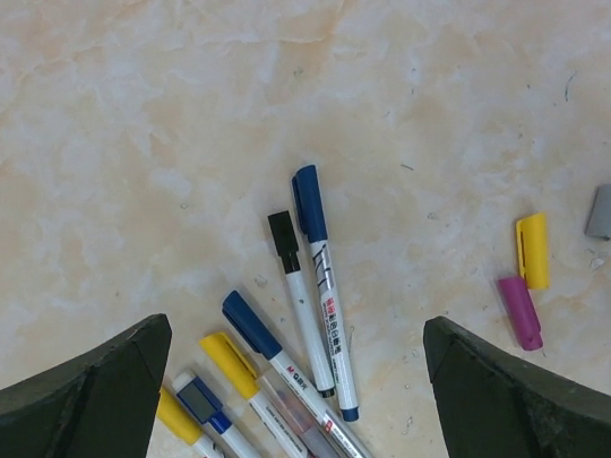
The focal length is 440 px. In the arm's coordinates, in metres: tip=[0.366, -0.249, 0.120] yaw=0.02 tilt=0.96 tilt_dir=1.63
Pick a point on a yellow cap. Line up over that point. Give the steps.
Yellow cap: pixel (217, 345)
Going straight down, the gripper lands at: (309, 321)
Error right in the image ≈ -0.049 m
Error up in the image ≈ -0.013 m
Image right, in the arm's axes = (cos(yaw), sin(yaw)) = (cos(0.02), sin(0.02)) = (1.000, 0.020)
Image up, in the arm's axes = (-sin(yaw), cos(yaw)) = (-0.020, 1.000)
Move = error right × image right + error up × image up = -0.049 × (1.000, 0.020) + (-0.013) × (-0.020, 1.000) = (-0.049, -0.014) m
Target = tip + move = (0.366, -0.249) + (-0.049, -0.014) = (0.317, -0.263) m
Distance to move = √((-0.049)² + (-0.014)²) = 0.051 m
Lined up before moving (within 0.02 m)? 0.051 ≥ 0.02, so no
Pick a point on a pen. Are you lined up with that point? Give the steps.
Pen: pixel (281, 223)
Going straight down, the gripper lands at: (309, 321)
Error right in the image ≈ -0.015 m
Error up in the image ≈ 0.053 m
Image right, in the arm's axes = (cos(yaw), sin(yaw)) = (cos(0.02), sin(0.02)) = (1.000, 0.020)
Image up, in the arm's axes = (-sin(yaw), cos(yaw)) = (-0.020, 1.000)
Move = error right × image right + error up × image up = -0.015 × (1.000, 0.020) + 0.053 × (-0.020, 1.000) = (-0.016, 0.053) m
Target = tip + move = (0.366, -0.249) + (-0.016, 0.053) = (0.350, -0.196) m
Distance to move = √((-0.016)² + 0.053²) = 0.055 m
Lined up (within 0.02 m)? 0.055 ≥ 0.02, so no
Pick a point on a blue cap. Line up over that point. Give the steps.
Blue cap: pixel (306, 187)
Going straight down, the gripper lands at: (309, 321)
Error right in the image ≈ -0.002 m
Error up in the image ≈ 0.073 m
Image right, in the arm's axes = (cos(yaw), sin(yaw)) = (cos(0.02), sin(0.02)) = (1.000, 0.020)
Image up, in the arm's axes = (-sin(yaw), cos(yaw)) = (-0.020, 1.000)
Move = error right × image right + error up × image up = -0.002 × (1.000, 0.020) + 0.073 × (-0.020, 1.000) = (-0.003, 0.073) m
Target = tip + move = (0.366, -0.249) + (-0.003, 0.073) = (0.363, -0.176) m
Distance to move = √((-0.003)² + 0.073²) = 0.073 m
Lined up before moving (within 0.02 m)? 0.073 ≥ 0.02, so no
